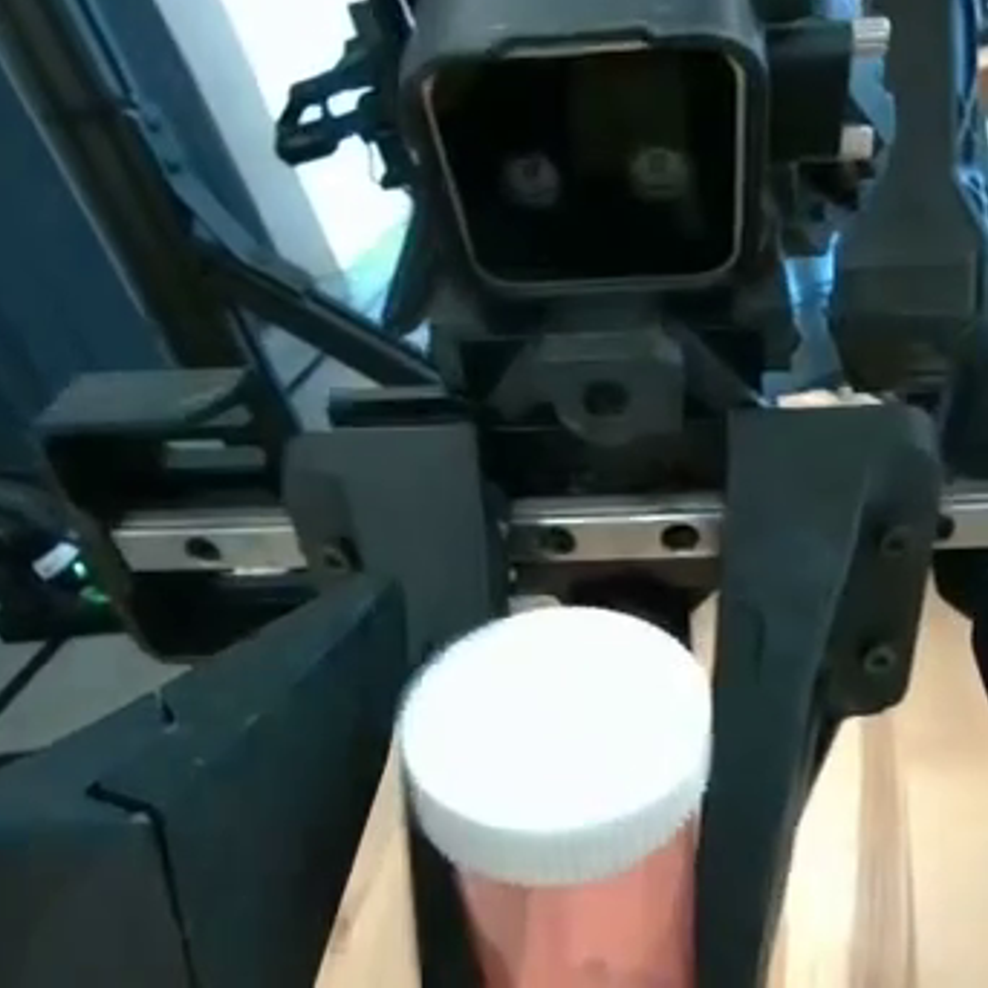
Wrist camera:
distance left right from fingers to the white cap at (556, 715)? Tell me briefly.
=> Roughly 1.6 centimeters left.
